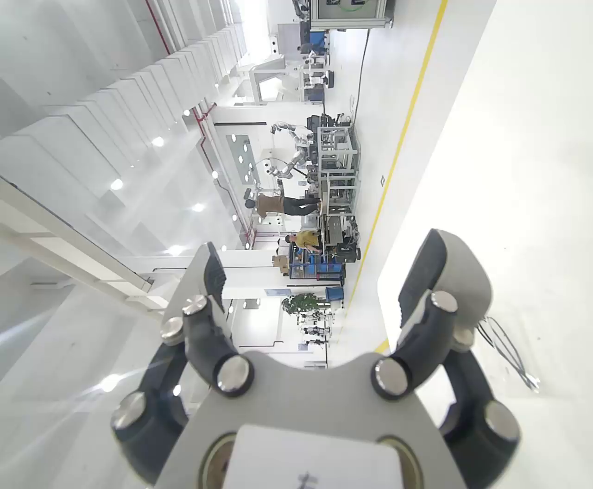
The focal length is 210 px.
**What depth does the camera see pixel (230, 53) at (m)? Use a full sentence.**
Pixel (230, 53) sits 5.85 m from the camera.

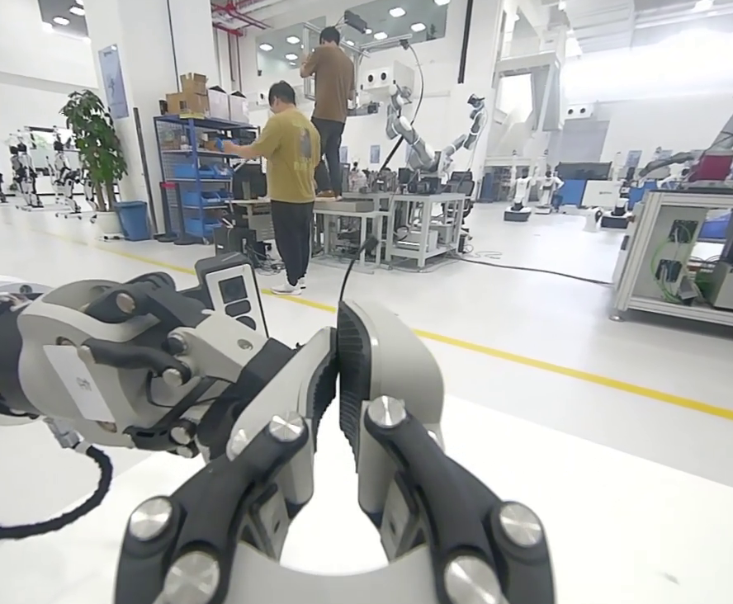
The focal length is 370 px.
**What depth does the camera see pixel (604, 248) at (m)? Use a full sentence.**
Pixel (604, 248) sits 5.11 m from the camera.

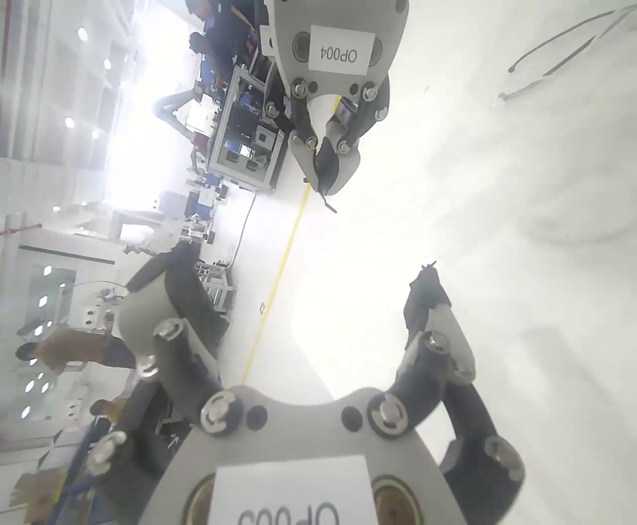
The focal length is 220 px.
**What depth does the camera see pixel (201, 79) at (m)? Use a full sentence.**
Pixel (201, 79) sits 2.99 m from the camera.

